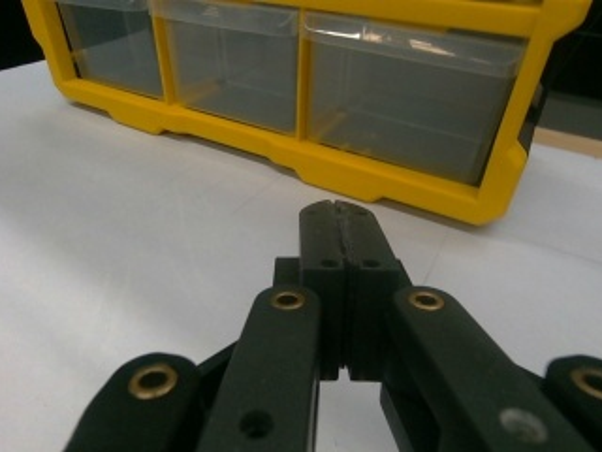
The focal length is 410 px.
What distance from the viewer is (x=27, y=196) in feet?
0.860

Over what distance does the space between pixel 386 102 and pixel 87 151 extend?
8.94 inches

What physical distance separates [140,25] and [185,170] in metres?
0.113

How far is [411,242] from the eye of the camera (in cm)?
23.6

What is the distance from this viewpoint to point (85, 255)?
0.220 metres

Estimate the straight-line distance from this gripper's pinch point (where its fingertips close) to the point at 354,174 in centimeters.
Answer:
15.2

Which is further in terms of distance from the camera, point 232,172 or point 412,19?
point 232,172

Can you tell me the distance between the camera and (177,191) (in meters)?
0.274

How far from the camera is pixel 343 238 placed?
97 mm

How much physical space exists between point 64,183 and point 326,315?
257mm

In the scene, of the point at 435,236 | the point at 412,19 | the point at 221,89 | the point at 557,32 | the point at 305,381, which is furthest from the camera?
the point at 221,89

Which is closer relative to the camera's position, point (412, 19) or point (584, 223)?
point (412, 19)

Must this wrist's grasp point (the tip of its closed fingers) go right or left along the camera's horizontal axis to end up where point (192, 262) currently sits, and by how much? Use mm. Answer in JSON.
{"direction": "left", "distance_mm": 66}

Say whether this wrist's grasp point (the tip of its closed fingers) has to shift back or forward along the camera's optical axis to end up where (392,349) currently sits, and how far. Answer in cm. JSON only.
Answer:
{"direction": "back", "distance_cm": 3.4}

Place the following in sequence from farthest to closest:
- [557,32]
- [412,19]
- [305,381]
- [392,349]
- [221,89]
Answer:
[221,89] → [412,19] → [557,32] → [392,349] → [305,381]

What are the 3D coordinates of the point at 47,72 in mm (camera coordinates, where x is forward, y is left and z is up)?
(459, 287, 174)

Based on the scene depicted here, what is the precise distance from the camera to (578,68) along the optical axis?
135.3 cm

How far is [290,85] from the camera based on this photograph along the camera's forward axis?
262 millimetres

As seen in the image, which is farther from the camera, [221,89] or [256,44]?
[221,89]

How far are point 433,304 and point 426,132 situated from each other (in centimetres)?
17.9

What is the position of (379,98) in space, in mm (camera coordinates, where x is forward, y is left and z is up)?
(237, -45, 74)

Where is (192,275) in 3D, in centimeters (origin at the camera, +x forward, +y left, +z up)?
(21.0, 5.6, -2.6)

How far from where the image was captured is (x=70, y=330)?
180 mm

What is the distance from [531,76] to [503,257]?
0.314 ft

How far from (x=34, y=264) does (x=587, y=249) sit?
1.004ft

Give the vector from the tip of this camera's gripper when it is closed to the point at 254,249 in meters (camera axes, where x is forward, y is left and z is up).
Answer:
(0.116, 0.034, -0.007)

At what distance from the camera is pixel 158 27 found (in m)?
0.287
